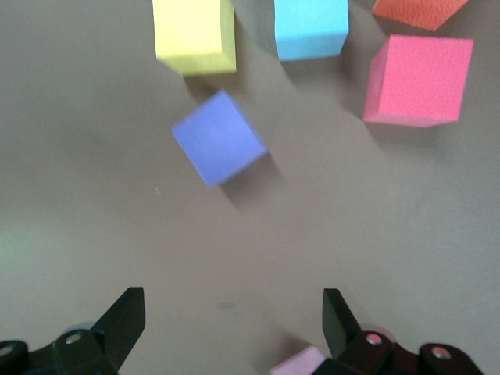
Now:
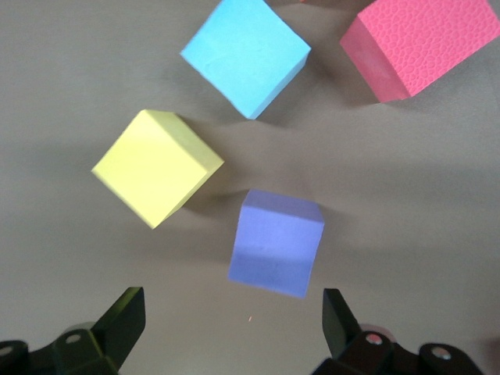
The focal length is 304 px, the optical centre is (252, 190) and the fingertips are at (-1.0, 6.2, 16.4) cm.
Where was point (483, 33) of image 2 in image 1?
[444, 110]
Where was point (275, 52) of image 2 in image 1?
[325, 12]
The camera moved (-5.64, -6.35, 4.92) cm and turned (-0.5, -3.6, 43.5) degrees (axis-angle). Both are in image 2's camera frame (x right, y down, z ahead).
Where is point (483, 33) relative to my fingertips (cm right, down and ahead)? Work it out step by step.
Same point in image 1: (444, 110)
Lens distortion: small
Corrected for the turn = (444, 110) rotated by (0.5, 3.6, -43.5) degrees = (356, -17)
Disparity in x = 356 − 483 = -127 px
Pixels from centre = 356 − 252 = 104 px
Depth = (focal length × move right − pixels from centre × move ahead) / disparity = (304 × (-5.64) − 104 × 4.92) / (-127) = (-1714.56 − 511.68) / (-127) = -2226.24 / (-127) = 17.5 cm
Right of the camera = (x − centre x) × depth / focal length = (483 − 252) × 17.5 / 304 = 13.3 cm
Down from the camera = (y − centre y) × depth / focal length = (33 − 190) × 17.5 / 304 = -9.0 cm
Offset = (right, down, depth) − fingertips = (13.3, -9.0, 17.5) − (-1.0, 6.2, 16.4) = (14.3, -15.2, 1.1) cm
Between the fingers? no
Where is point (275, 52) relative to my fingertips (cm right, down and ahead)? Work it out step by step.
Same point in image 1: (325, 12)
Lens distortion: small
Corrected for the turn = (325, 12) rotated by (0.5, 3.6, -43.5) degrees = (198, 0)
Disparity in x = 198 − 275 = -77 px
Pixels from centre = 198 − 252 = -54 px
Depth = (focal length × move right − pixels from centre × move ahead) / disparity = (304 × (-5.64) − (-54) × 4.92) / (-77) = (-1714.56 − (-265.68)) / (-77) = -1448.88 / (-77) = 18.8 cm
Right of the camera = (x − centre x) × depth / focal length = (275 − 252) × 18.8 / 304 = 1.4 cm
Down from the camera = (y − centre y) × depth / focal length = (52 − 190) × 18.8 / 304 = -8.5 cm
Offset = (right, down, depth) − fingertips = (1.4, -8.5, 18.8) − (-1.0, 6.2, 16.4) = (2.4, -14.7, 2.4) cm
Between the fingers? no
